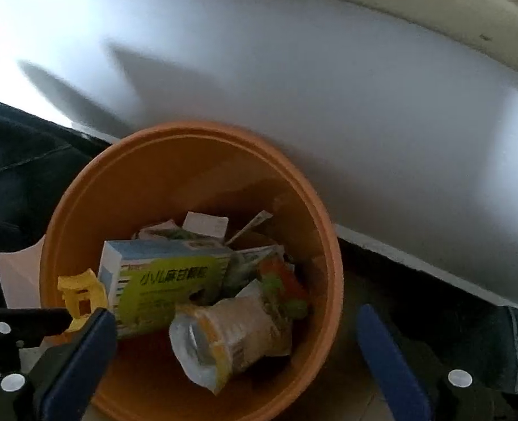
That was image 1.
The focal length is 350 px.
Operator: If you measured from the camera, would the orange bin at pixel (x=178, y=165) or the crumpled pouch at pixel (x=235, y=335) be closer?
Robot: the crumpled pouch
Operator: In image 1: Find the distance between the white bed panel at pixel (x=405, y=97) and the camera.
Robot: 15.1 cm
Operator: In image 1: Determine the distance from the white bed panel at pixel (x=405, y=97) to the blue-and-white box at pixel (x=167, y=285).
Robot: 24.4 cm
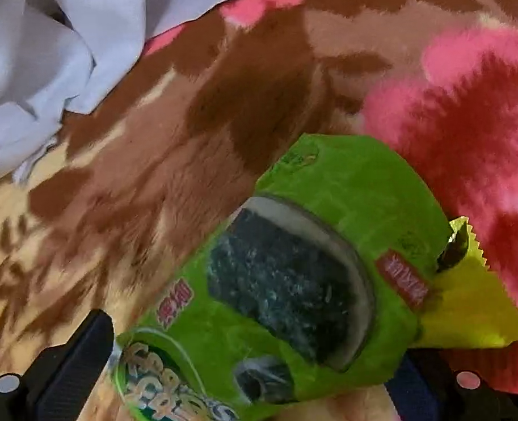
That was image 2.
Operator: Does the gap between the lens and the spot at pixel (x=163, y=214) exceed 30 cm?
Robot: no
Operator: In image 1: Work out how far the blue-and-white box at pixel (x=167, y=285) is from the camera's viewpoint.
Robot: 29.8 cm
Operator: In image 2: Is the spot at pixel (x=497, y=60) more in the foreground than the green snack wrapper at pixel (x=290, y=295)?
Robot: no
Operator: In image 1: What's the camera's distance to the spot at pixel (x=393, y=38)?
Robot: 11.9 cm
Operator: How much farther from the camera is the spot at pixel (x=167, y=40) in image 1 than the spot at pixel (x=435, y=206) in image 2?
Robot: 10.4 cm
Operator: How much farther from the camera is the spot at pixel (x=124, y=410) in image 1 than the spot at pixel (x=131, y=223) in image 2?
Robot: 3.6 cm
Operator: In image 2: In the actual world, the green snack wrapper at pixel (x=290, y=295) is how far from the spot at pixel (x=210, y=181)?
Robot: 9.7 cm
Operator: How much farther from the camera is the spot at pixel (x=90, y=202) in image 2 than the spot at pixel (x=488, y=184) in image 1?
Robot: 2.8 cm
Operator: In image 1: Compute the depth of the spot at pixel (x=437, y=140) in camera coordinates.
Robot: 16.7 cm
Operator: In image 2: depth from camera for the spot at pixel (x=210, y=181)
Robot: 16.6 cm
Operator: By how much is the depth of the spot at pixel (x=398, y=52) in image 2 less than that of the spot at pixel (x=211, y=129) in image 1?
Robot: 11.1 cm
